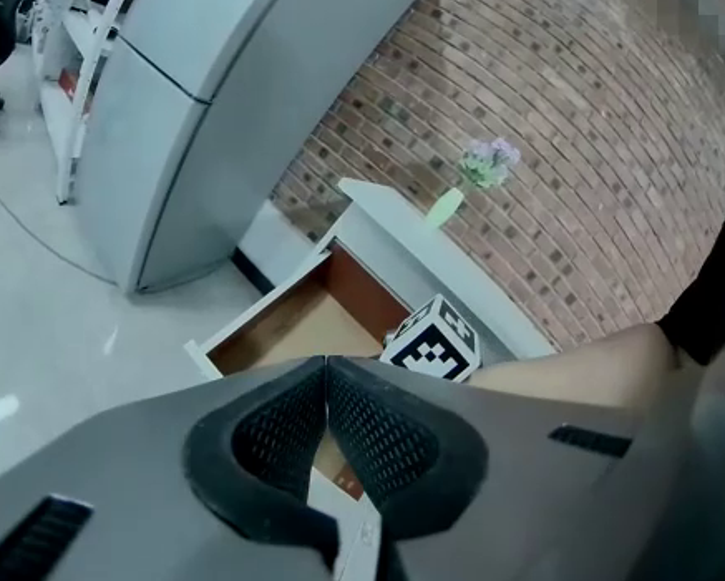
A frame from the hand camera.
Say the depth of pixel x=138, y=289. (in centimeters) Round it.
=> Estimated at 69 centimeters.
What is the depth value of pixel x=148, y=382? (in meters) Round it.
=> Somewhere near 0.61 meters.
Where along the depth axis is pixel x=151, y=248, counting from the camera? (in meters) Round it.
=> Approximately 0.59 meters.
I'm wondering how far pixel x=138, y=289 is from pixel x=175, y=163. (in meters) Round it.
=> Close to 0.54 meters.
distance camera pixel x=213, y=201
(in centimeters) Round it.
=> Close to 68 centimeters.
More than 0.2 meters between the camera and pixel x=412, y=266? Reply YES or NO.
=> YES
